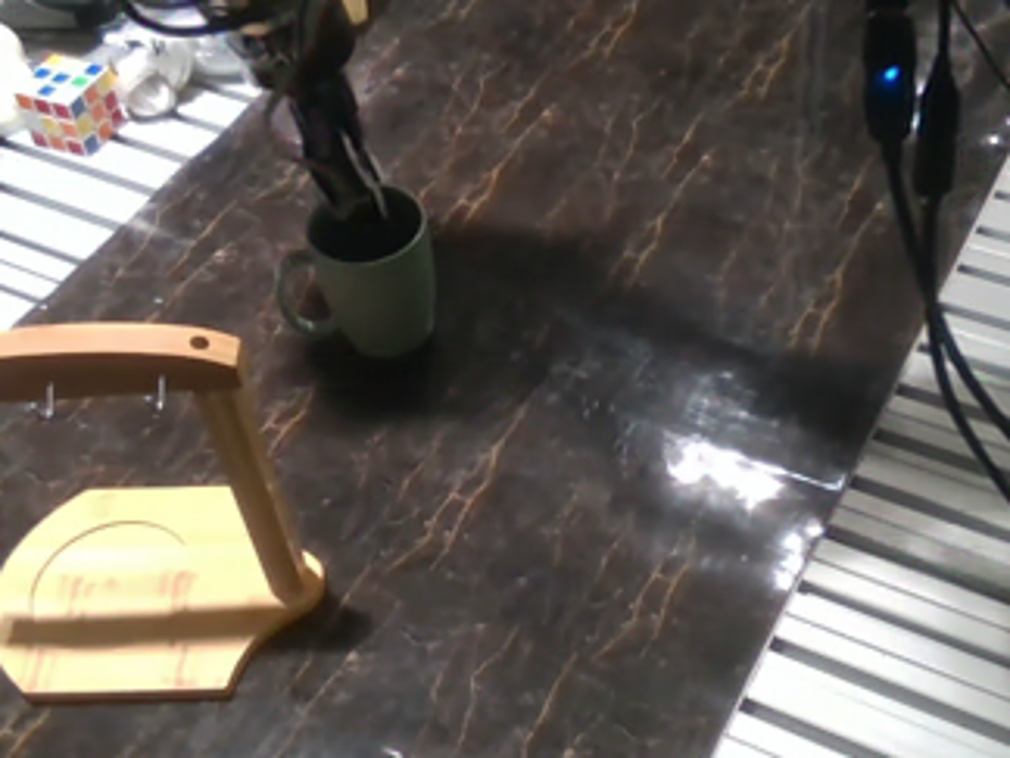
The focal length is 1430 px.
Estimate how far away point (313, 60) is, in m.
0.853
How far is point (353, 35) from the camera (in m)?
0.876
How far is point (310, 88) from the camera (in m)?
0.865
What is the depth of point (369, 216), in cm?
95.5
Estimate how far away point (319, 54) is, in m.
0.853
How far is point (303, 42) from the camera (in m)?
0.842
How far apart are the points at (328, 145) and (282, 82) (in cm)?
4.5
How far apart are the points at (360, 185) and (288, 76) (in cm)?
8.4
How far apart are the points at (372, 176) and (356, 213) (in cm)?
5.2
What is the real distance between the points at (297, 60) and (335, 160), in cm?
6.2
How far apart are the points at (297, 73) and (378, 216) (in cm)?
13.5
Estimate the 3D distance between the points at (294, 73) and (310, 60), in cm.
1.2
